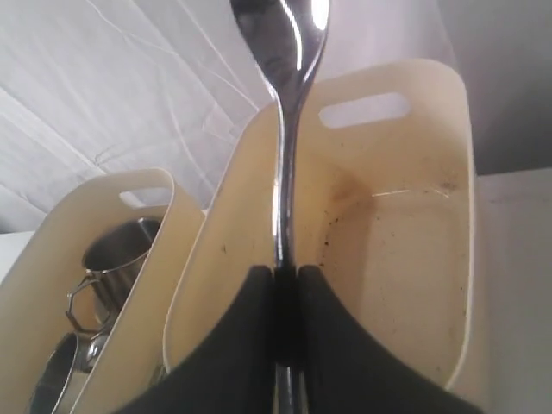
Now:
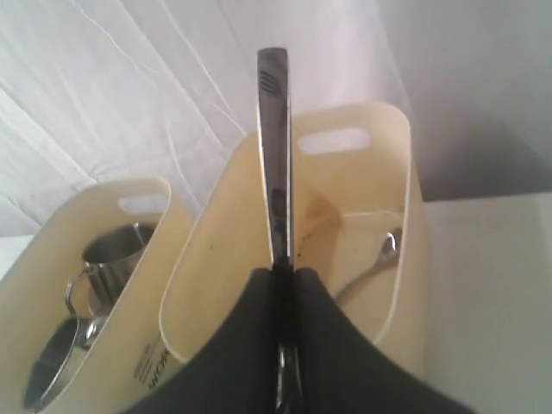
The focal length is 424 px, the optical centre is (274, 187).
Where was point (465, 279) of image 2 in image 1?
[531, 267]
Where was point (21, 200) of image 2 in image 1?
[29, 193]
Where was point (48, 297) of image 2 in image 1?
[52, 304]
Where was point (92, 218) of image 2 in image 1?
[93, 214]
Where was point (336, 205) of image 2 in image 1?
[367, 184]
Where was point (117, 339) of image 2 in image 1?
[121, 362]
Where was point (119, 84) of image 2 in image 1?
[111, 60]
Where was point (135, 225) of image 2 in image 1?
[140, 221]
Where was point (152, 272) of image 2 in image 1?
[158, 280]
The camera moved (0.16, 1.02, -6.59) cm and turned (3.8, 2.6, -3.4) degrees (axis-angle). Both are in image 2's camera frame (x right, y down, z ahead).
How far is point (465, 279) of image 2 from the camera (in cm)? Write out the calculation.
Match in image 1: (531, 267)
Lens distortion: small
With the camera's turn undone = (531, 267) rotated by (-3.8, -2.6, 3.4) degrees = (503, 309)
Disparity in x = 503 - 465 = 38 px
Pixels from centre = 503 - 274 = 229 px
Depth = (focal length * move right - pixels from centre * move ahead) / disparity = (424 * 0.16 - 229 * (-6.59)) / 38 = (67.84 - (-1509.11)) / 38 = 1576.95 / 38 = 41.5 cm
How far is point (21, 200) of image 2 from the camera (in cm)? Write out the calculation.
Match in image 1: (29, 193)
Lens distortion: small
With the camera's turn undone = (29, 193) rotated by (-3.8, -2.6, 3.4) degrees = (1, 206)
Disparity in x = 1 - 21 = -20 px
Pixels from centre = 1 - 274 = -273 px
Depth = (focal length * move right - pixels from centre * move ahead) / disparity = (424 * 0.16 - (-273) * (-6.59)) / (-20) = (67.84 - 1799.07) / (-20) = -1731.23 / (-20) = 86.6 cm
